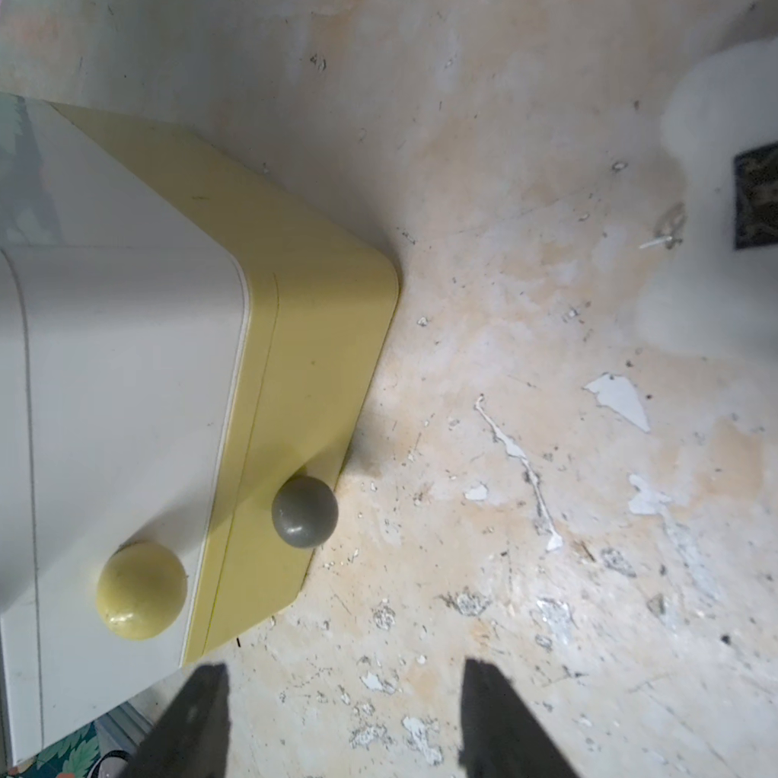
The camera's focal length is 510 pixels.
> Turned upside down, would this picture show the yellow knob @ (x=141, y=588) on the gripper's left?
No
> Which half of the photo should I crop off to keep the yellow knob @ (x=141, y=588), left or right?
Right
